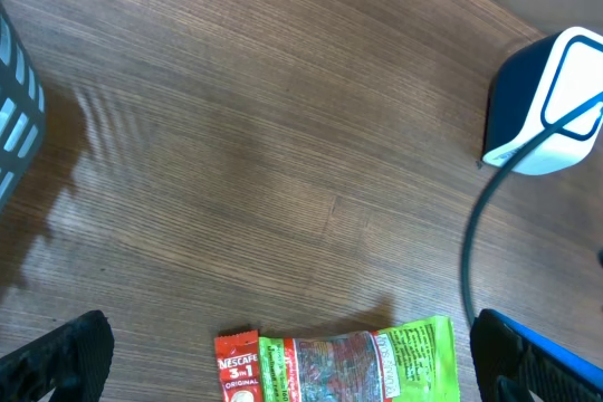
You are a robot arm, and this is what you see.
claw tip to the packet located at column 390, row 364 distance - 8.9 inches
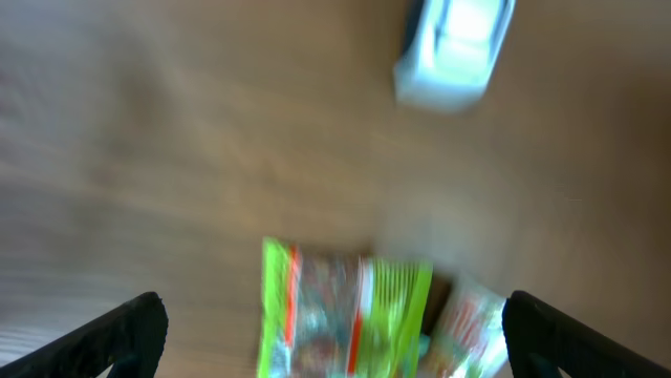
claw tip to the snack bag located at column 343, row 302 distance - 11.2 inches
